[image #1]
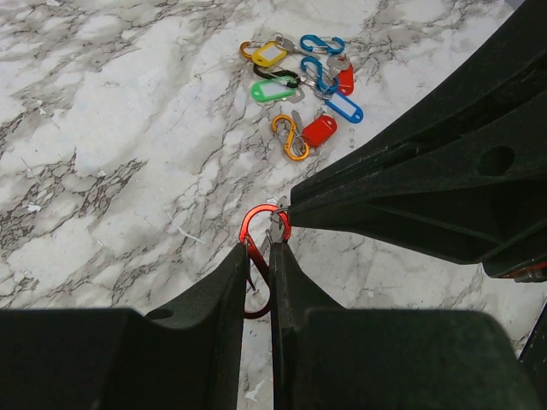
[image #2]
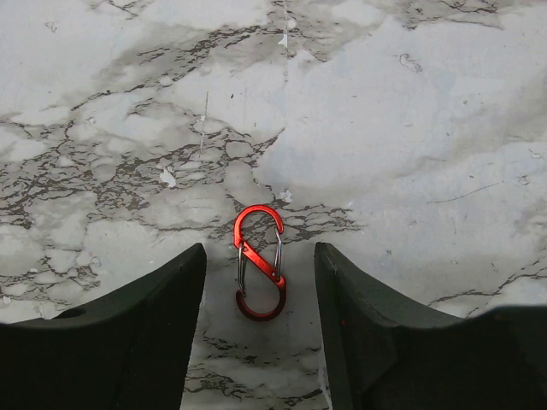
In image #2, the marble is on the right.
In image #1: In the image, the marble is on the left.
